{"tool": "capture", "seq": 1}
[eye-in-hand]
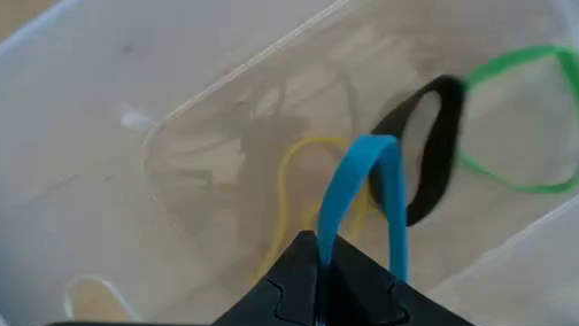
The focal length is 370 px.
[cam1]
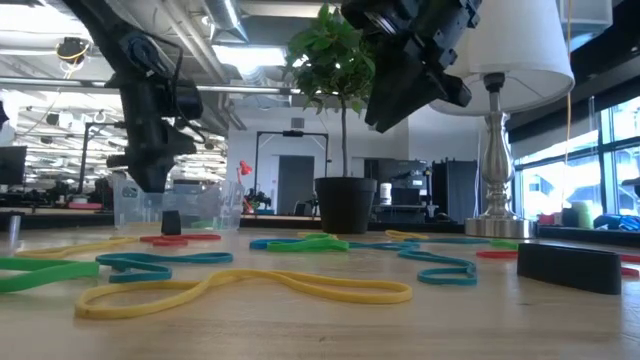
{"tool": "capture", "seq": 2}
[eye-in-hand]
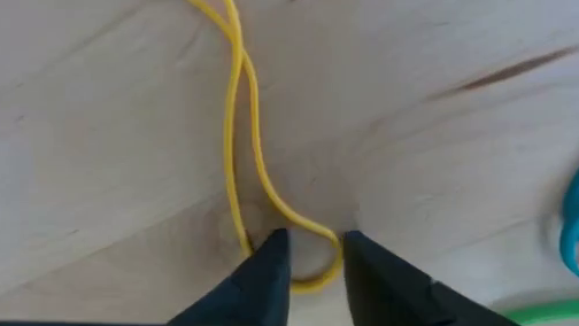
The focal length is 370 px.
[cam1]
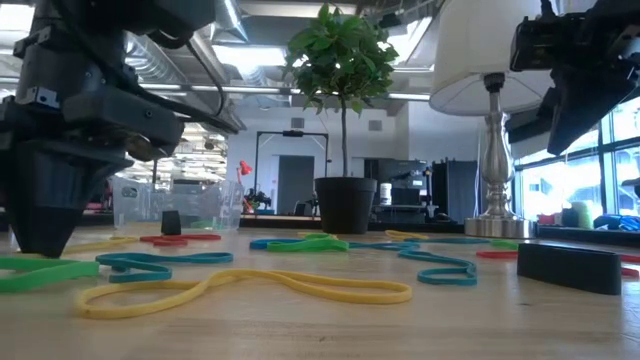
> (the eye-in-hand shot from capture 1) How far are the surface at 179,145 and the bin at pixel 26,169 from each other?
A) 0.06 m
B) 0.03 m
A
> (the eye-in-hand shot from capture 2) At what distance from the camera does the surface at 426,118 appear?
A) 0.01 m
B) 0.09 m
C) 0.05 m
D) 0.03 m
B
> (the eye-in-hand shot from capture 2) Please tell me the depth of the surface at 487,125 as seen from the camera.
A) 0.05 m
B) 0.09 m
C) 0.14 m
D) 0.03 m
B
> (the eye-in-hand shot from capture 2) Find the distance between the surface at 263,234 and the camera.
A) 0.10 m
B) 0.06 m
A
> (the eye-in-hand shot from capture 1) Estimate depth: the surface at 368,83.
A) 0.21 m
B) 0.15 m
B
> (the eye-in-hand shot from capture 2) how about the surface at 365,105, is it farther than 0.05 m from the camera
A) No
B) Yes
B
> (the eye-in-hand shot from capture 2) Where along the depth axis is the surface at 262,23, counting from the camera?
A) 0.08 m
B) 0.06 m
A
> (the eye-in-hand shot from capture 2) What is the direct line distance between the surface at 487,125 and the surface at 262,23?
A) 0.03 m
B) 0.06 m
B
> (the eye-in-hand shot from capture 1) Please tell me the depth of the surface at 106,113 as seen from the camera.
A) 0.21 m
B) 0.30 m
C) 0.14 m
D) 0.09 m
C
